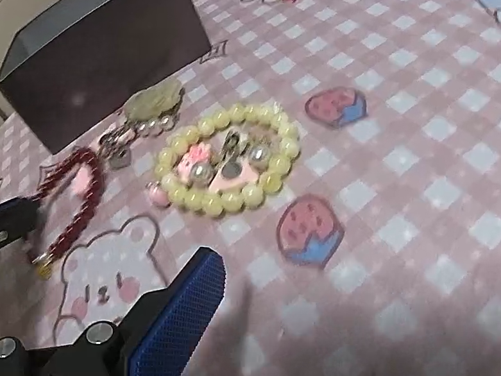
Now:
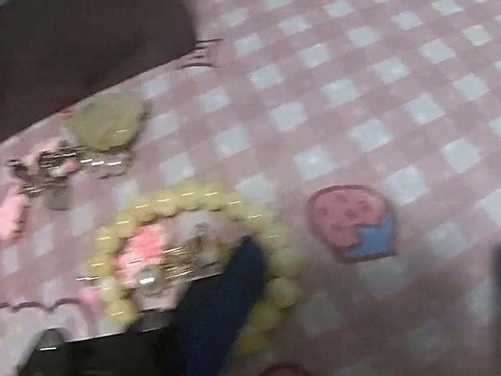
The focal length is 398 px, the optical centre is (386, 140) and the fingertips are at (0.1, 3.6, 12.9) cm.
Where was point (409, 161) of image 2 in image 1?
[367, 66]
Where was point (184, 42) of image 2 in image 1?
[203, 43]
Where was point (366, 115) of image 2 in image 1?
[336, 52]
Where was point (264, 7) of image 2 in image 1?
[253, 15]
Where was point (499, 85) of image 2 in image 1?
[423, 18]
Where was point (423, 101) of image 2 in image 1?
[371, 37]
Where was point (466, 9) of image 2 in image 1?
out of view
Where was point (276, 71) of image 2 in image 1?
[270, 46]
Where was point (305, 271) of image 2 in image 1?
[307, 139]
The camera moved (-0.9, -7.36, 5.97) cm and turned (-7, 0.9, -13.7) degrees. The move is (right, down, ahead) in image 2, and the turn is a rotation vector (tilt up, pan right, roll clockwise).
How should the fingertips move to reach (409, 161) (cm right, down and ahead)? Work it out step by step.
In image 1: (367, 66)
Lens distortion: small
With the camera's turn undone = (367, 66) rotated by (7, -0.9, 13.7) degrees = (385, 11)
Parallax in y = 11 - 161 = -150 px
Pixels from centre = 11 - 140 = -129 px
Depth = (focal length * move down - pixels from centre * move ahead) / parallax = (398 * (-7.36) - (-129) * 5.97) / (-150) = (-2929.28 - (-770.13)) / (-150) = -2159.15 / (-150) = 14.4 cm
Right of the camera = (x - centre x) * depth / focal length = (409 - 386) * 14.4 / 398 = 0.8 cm
Down from the camera = (y - centre y) * depth / focal length = (161 - 140) * 14.4 / 398 = 0.8 cm
From the fingertips = (right, down, depth) - fingertips = (0.8, 0.8, 14.4) - (0.1, 3.6, 12.9) = (0.7, -2.8, 1.5) cm
Would closing now pinch that exact spot? no
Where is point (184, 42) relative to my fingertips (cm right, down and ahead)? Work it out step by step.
In image 1: (203, 43)
Lens distortion: too large to triangulate
Depth ≈ 16.7 cm
Right of the camera ≈ -9.6 cm
Down from the camera ≈ -4.6 cm
From the fingertips = (right, down, depth) - fingertips = (-9.6, -4.6, 16.7) - (0.1, 3.6, 12.9) = (-9.7, -8.2, 3.8) cm
Would closing now pinch that exact spot? no
